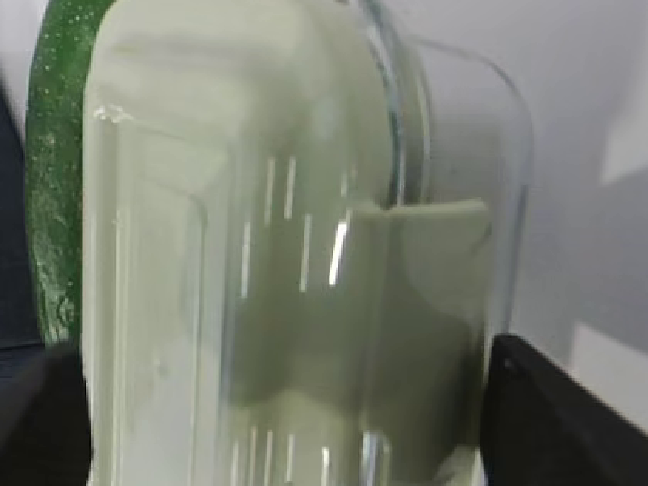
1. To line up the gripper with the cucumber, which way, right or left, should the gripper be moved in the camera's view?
Left.
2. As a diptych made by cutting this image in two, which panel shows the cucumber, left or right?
Left.
